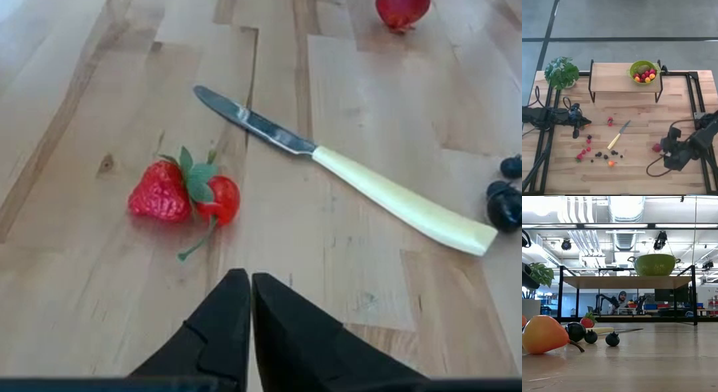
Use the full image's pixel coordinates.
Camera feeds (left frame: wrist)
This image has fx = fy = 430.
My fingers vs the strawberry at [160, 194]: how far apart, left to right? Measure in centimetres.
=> left: 3.7 centimetres
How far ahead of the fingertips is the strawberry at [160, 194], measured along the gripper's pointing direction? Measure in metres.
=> 0.114 metres
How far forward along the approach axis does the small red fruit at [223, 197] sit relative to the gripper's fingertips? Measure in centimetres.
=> 11.9 centimetres
